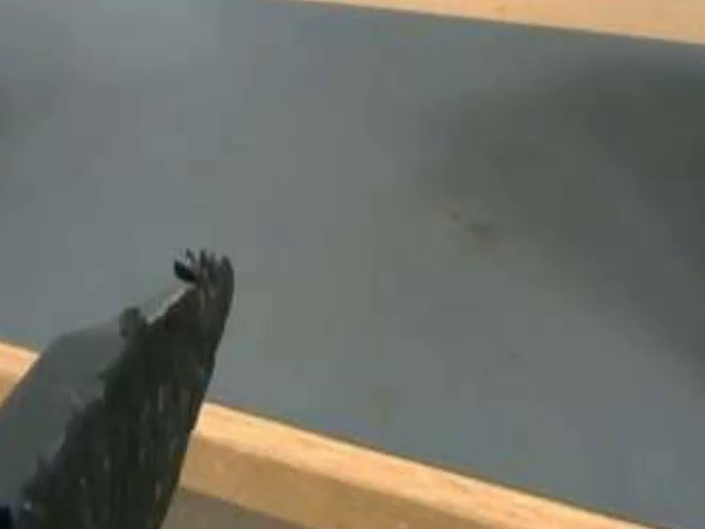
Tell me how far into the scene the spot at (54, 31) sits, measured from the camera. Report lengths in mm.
About 579 mm
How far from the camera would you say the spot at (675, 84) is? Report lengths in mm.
About 437 mm
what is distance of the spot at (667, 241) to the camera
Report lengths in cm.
About 30.4 cm
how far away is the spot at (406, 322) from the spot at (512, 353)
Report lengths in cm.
About 4.5 cm
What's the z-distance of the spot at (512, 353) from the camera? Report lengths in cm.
About 26.0 cm
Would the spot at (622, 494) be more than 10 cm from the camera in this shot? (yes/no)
Yes
